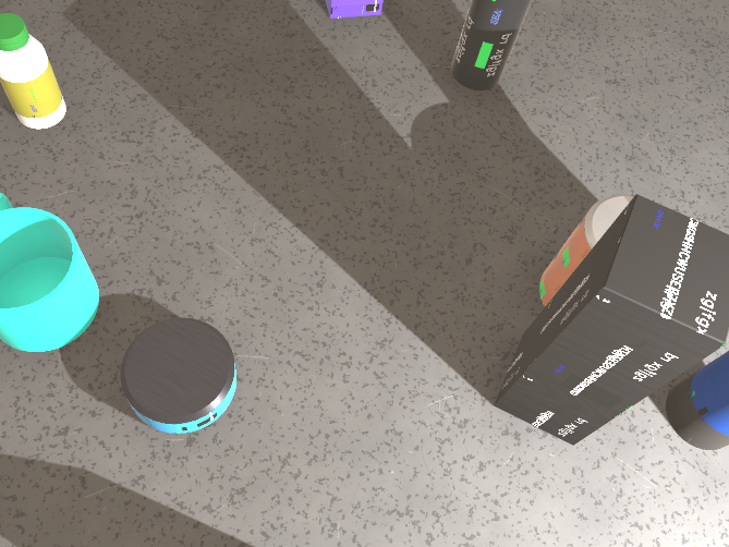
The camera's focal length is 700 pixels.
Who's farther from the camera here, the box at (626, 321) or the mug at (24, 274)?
the mug
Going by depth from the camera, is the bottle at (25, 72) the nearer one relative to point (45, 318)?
no
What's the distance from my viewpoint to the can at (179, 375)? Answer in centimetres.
about 51.7 cm
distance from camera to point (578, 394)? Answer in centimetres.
about 49.4 cm
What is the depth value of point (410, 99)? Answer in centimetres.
about 71.8 cm
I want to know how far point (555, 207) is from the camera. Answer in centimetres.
about 67.5 cm
